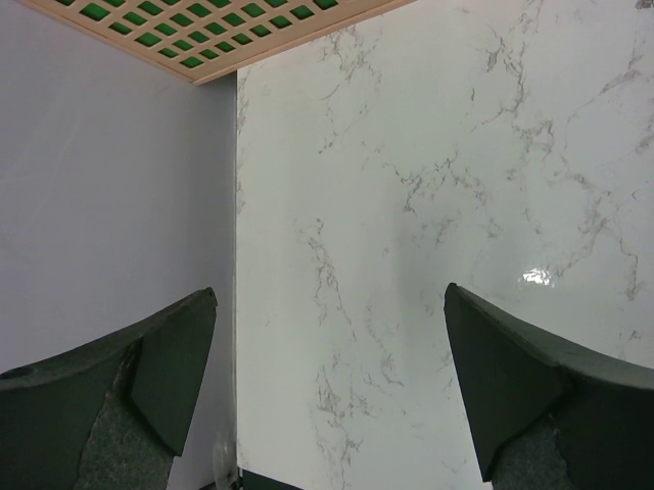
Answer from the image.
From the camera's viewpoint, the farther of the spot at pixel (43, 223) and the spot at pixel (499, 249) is the spot at pixel (43, 223).
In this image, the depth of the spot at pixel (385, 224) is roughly 10 in.
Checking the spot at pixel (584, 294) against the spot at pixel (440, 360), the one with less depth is the spot at pixel (584, 294).
